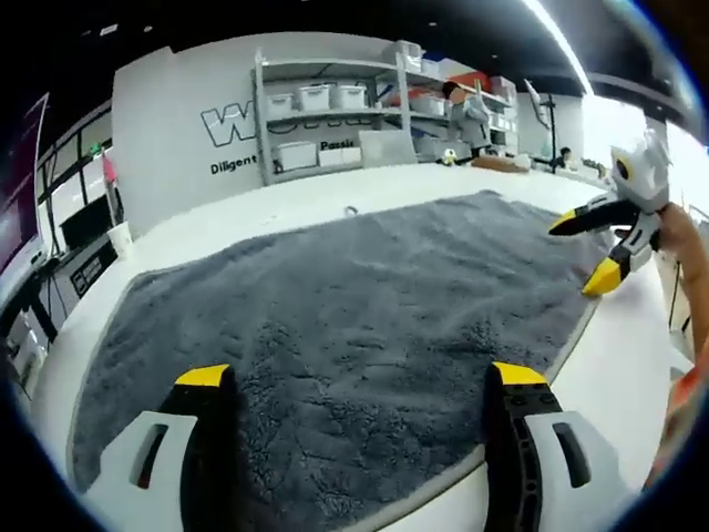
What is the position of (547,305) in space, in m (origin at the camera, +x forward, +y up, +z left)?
(0.145, -0.033, -0.155)

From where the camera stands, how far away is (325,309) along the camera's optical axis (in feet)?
0.560

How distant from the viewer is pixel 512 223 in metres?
0.303

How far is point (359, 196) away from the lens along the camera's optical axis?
51.7cm

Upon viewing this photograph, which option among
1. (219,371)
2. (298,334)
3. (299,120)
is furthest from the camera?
(299,120)

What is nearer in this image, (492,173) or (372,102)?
(492,173)

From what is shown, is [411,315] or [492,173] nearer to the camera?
[411,315]

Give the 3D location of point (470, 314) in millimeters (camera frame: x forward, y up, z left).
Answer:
(152, -35, -79)

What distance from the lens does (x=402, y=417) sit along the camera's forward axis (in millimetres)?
93

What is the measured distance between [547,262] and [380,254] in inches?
7.67

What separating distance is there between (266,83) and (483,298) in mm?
2835

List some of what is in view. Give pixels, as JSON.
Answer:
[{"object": "white paper cup", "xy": [119, 236]}]

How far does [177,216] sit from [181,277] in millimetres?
722

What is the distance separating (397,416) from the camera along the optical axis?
0.094 metres

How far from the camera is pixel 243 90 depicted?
71.16 inches

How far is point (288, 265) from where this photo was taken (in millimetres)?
236

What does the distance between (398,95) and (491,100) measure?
189.5cm

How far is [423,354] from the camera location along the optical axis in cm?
12.8
